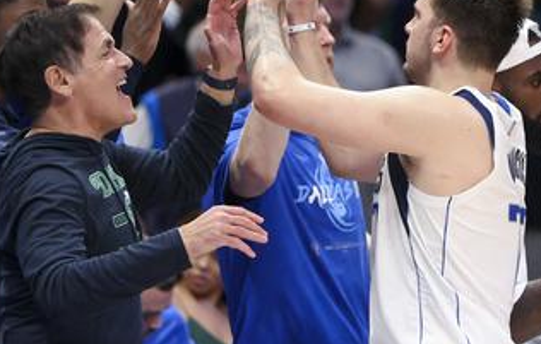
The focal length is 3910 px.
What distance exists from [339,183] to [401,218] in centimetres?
189

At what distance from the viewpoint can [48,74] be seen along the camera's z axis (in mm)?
10555

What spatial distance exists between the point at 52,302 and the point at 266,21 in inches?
36.6

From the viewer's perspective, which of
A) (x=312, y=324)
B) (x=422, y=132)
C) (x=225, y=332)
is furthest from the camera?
(x=225, y=332)

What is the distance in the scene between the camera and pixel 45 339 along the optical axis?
33.9ft

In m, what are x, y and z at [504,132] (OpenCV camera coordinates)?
(0.59, -0.10, 9.84)

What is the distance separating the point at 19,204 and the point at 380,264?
3.24ft

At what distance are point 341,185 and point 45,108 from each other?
4.62ft

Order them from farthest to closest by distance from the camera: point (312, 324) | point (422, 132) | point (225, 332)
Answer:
point (225, 332)
point (312, 324)
point (422, 132)

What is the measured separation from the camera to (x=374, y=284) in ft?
32.8

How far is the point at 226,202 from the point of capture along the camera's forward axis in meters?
11.7

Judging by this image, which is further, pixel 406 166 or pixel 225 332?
pixel 225 332

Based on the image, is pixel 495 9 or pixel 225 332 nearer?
pixel 495 9

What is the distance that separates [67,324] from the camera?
10.2 meters

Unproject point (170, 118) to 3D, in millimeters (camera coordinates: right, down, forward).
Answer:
(-473, -251, 18463)

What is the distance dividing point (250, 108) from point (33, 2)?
0.79 metres

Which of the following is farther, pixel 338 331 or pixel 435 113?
pixel 338 331

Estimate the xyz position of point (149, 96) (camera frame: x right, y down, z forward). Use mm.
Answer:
(-574, -358, 18602)

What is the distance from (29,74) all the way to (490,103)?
1.43m

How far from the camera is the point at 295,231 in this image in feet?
37.7

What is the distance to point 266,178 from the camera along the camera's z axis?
11.3m

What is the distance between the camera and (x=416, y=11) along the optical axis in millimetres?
10250

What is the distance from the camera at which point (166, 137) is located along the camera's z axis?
60.4ft
